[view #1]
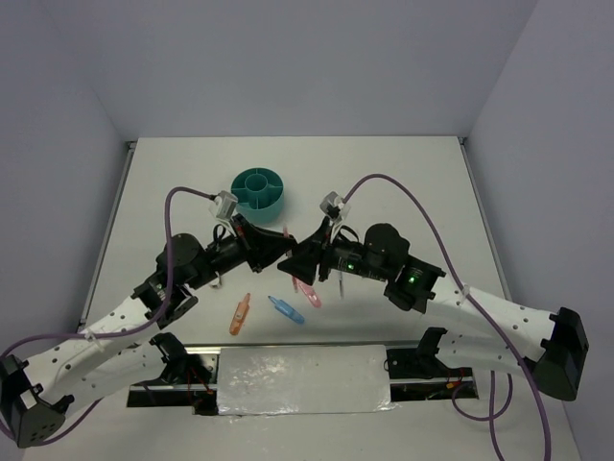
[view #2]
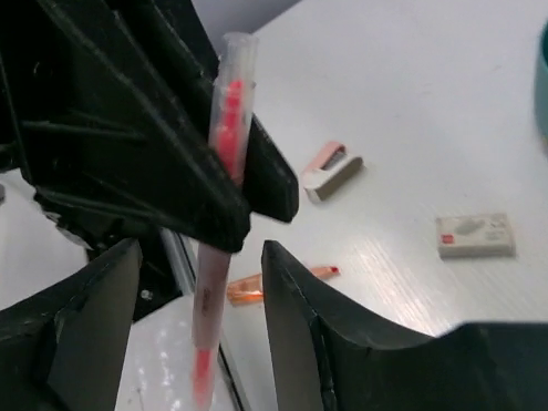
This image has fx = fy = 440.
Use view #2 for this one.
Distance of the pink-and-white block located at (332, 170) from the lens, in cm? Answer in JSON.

{"result_cm": 44.0}

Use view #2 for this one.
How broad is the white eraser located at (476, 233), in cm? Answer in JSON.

{"result_cm": 3.4}

